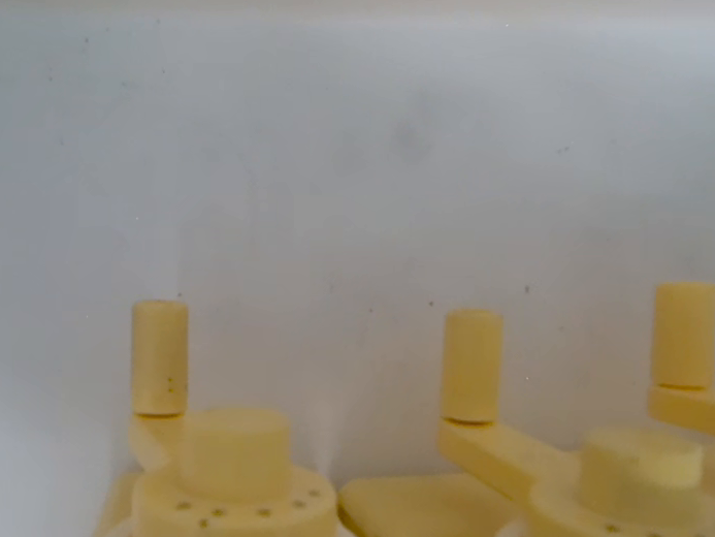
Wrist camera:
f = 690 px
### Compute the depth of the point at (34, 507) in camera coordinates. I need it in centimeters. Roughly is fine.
Roughly 14 centimeters from the viewpoint.

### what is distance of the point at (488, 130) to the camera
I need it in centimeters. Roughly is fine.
16 centimeters.

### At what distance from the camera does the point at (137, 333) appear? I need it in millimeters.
Looks like 143 millimeters.

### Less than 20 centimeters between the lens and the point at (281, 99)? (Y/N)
Y

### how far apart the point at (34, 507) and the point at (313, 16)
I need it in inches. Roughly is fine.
5 inches or so.

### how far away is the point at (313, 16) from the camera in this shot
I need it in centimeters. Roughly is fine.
It's about 15 centimeters away.

